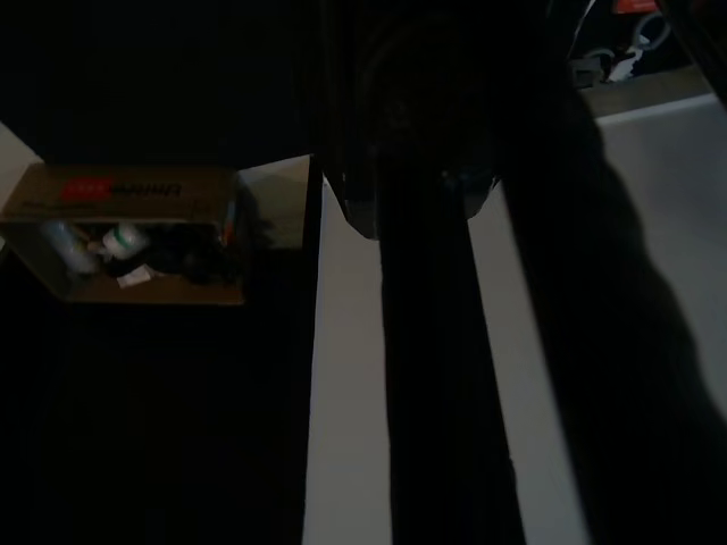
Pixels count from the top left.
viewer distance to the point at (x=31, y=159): 0.814 metres
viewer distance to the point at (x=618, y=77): 0.687 metres
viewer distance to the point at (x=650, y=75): 0.693 metres
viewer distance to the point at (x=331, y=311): 0.624 metres
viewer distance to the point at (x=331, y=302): 0.633 metres
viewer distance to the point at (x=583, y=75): 0.681 metres
